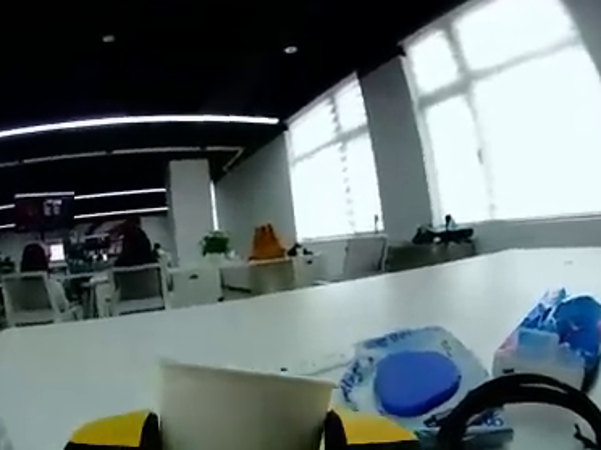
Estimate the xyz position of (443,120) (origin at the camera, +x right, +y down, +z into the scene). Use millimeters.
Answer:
(1117, -812, 2399)

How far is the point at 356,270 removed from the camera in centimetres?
229.9

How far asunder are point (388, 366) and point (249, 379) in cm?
25.5

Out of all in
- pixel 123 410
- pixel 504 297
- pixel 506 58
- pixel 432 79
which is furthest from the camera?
pixel 432 79

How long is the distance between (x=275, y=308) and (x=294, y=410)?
712 mm

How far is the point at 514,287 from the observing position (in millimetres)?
662

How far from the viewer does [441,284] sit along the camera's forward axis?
2.789 feet

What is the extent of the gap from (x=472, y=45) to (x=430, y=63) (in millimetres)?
436

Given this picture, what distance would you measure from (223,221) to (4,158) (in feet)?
11.53

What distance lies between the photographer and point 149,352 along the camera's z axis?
47.1 cm

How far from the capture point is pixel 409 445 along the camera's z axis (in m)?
0.08

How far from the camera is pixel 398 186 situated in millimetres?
2749

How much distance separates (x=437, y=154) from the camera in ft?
8.12

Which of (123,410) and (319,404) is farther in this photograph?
(123,410)

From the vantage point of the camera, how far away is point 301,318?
65.6cm

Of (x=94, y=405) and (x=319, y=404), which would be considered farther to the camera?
(x=94, y=405)

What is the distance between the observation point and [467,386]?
236 millimetres

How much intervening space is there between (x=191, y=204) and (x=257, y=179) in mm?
1025

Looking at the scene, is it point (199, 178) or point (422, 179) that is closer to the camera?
point (422, 179)

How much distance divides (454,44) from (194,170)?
3.81 meters

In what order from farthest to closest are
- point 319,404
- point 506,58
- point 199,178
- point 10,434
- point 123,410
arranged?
point 199,178, point 506,58, point 123,410, point 10,434, point 319,404

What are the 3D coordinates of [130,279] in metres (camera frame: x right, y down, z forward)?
(-1.144, 0.363, 2.090)

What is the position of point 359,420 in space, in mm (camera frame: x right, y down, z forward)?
(21, 61, 95)
